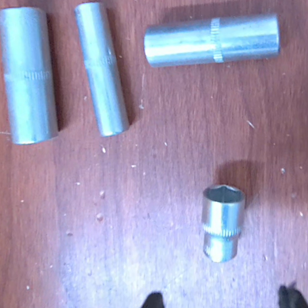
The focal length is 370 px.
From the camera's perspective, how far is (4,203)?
18.0cm

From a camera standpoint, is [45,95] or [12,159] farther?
[12,159]

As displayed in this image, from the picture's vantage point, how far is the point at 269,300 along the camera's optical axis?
5.80 inches

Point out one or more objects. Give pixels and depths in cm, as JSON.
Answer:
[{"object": "stubby socket", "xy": [224, 223], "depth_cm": 13.3}]

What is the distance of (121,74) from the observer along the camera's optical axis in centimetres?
15.1

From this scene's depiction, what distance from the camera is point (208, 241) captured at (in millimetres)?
140

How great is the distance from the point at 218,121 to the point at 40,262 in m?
0.096

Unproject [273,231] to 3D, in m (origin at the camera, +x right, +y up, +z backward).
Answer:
(0.046, -0.028, -0.142)

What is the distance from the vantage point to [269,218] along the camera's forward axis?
14.1 cm

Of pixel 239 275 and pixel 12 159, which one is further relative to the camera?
pixel 12 159

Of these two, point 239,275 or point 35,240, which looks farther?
point 35,240

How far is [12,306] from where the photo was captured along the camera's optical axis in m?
0.188

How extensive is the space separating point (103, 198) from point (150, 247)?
1.06 inches

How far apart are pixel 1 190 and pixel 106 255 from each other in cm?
5.2

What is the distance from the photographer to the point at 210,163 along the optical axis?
0.477 ft

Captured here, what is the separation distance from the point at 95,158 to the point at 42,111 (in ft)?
0.087

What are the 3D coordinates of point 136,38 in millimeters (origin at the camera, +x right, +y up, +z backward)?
(-6, 42, -146)

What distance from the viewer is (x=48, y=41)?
0.519 feet
